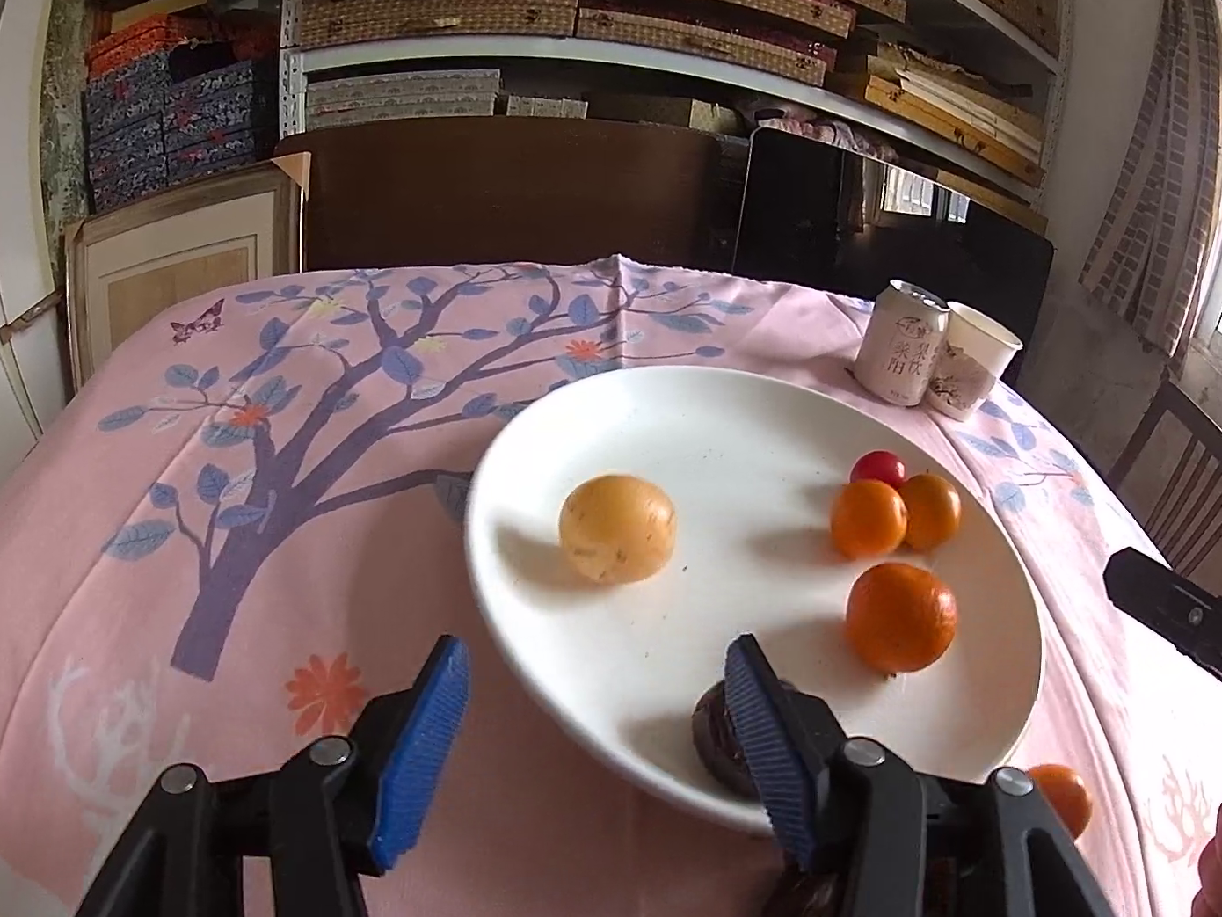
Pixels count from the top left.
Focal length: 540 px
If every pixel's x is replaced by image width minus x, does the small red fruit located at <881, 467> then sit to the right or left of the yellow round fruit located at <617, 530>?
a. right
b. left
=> b.
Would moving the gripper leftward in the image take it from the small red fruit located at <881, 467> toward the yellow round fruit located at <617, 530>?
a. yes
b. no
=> a.
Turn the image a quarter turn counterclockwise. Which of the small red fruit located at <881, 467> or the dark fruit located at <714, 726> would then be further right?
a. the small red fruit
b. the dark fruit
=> b.
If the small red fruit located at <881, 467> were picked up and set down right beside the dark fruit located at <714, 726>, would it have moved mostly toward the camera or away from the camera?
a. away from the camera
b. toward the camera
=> b.
